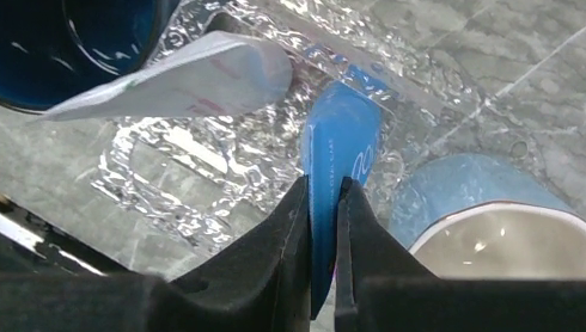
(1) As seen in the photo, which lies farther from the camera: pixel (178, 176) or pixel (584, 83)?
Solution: pixel (178, 176)
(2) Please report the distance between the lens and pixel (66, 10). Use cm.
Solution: 26.4 cm
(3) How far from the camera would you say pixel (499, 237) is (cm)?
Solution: 26.5 cm
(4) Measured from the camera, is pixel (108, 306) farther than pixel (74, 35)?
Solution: no
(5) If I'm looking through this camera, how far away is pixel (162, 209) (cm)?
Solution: 29.7 cm
